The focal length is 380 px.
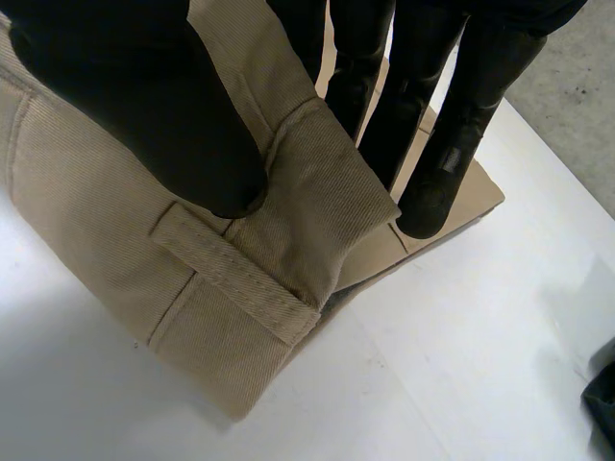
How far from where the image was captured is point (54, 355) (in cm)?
12.5

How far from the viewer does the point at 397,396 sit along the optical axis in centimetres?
18.6

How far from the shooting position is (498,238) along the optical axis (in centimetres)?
32.3

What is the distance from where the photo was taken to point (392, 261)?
0.23 meters

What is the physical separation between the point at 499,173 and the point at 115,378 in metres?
0.41

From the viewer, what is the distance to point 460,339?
0.758 ft

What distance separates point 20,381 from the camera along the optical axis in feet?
0.39

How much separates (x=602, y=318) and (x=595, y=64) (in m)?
0.38

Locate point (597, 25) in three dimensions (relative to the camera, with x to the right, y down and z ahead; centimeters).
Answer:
(39.5, -27.2, 50.6)

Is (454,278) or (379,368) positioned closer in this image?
(379,368)

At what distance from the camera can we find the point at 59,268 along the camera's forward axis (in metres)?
0.14

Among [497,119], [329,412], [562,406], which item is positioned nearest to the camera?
[329,412]

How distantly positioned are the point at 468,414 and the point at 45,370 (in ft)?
0.65

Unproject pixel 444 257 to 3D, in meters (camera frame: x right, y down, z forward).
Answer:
(0.099, 0.022, 0.267)

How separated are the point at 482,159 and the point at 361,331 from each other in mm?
290

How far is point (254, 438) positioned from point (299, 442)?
0.02 m

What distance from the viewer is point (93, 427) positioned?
0.395 ft

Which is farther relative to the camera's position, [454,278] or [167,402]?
[454,278]

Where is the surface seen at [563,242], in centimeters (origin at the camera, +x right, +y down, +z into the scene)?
(27.4, 1.6, 39.6)

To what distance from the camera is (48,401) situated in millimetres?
118

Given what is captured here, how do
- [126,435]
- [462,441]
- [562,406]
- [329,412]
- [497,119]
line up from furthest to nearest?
[497,119]
[562,406]
[462,441]
[329,412]
[126,435]

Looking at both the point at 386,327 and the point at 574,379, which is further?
the point at 574,379

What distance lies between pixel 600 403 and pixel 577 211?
312mm
